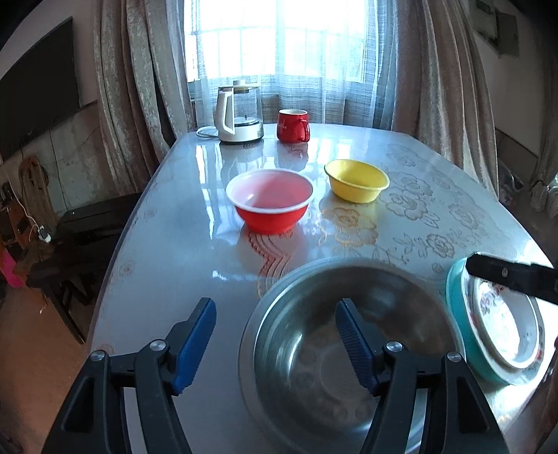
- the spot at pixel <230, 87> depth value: 18.6 inches
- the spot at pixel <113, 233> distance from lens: 35.1 inches
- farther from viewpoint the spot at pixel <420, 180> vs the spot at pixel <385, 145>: the spot at pixel <385, 145>
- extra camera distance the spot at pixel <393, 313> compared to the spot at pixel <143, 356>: 4.6 inches
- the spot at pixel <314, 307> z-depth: 7.1 inches
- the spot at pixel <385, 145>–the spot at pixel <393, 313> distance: 25.3 inches
